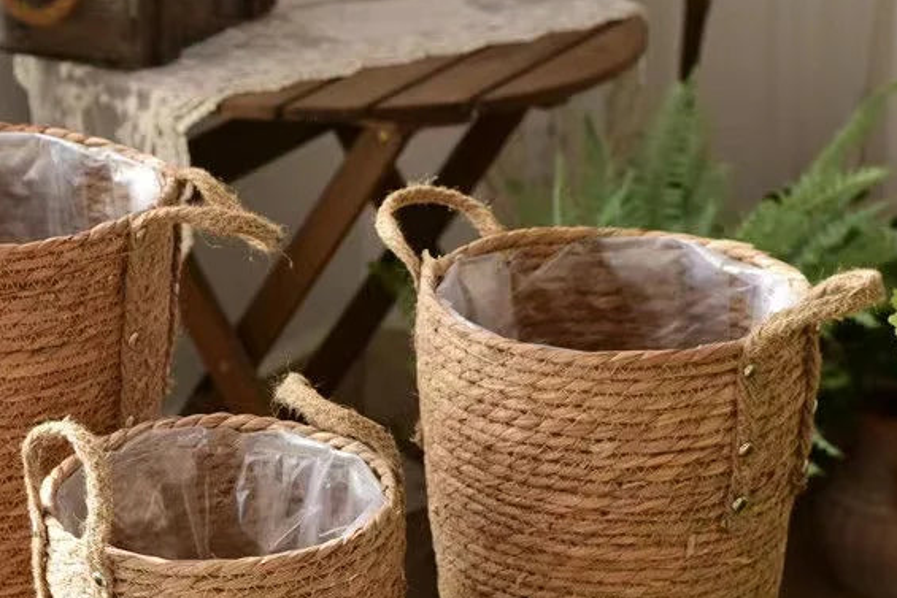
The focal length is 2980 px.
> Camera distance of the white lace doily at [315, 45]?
Approximately 2.568 m
